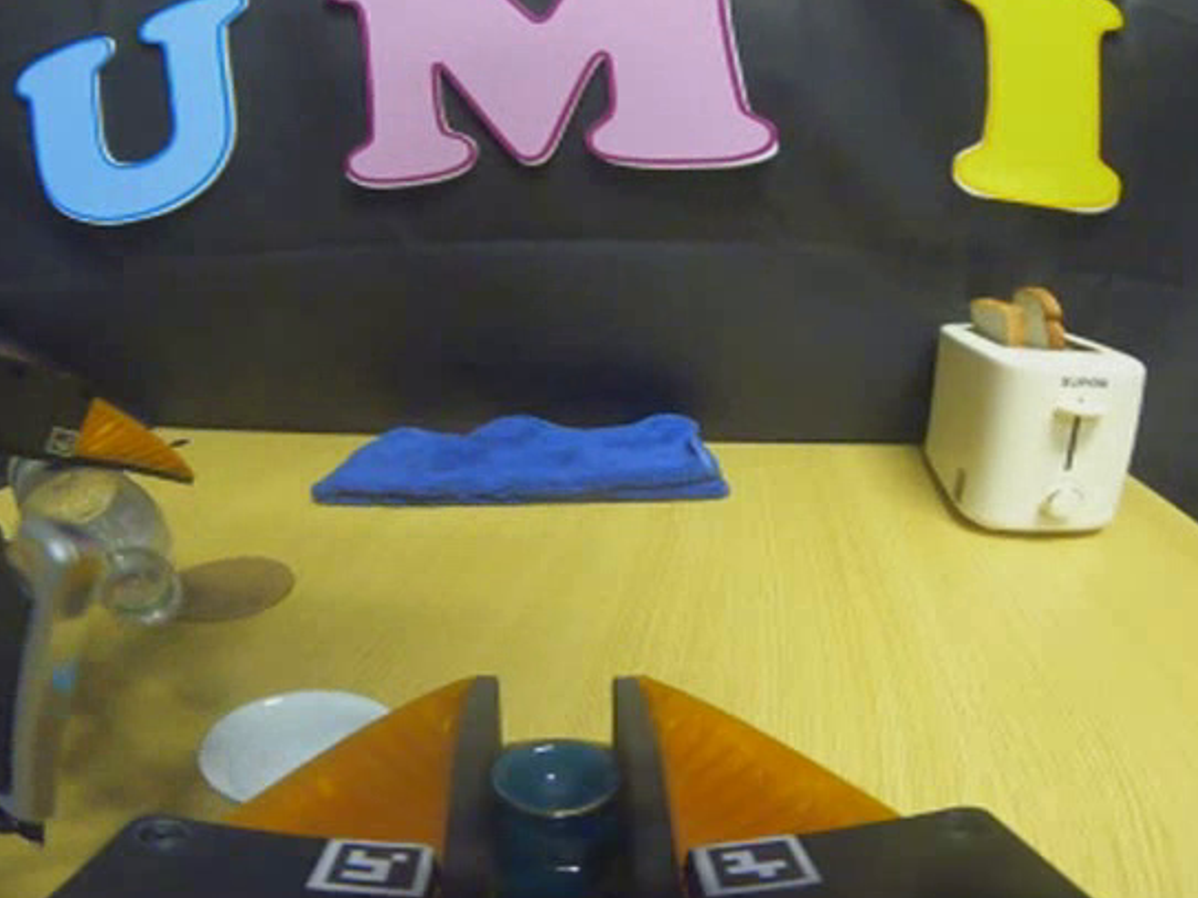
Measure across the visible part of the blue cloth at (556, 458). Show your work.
True size ≈ 35.2 cm
Edges: (342, 463), (710, 456)
Apparent size = √((710 - 342)² + (463 - 456)²) = 368 px
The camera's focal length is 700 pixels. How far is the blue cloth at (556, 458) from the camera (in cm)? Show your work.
Depth = focal length × true size / apparent size = 700 × 35.2 / 368 = 67.0 cm
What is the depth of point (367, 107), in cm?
58.2
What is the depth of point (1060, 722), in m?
0.257
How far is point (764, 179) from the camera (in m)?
0.556
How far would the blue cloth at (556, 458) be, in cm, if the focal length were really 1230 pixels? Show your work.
Depth = focal length × true size / apparent size = 1230 × 35.2 / 368 = 117.7 cm
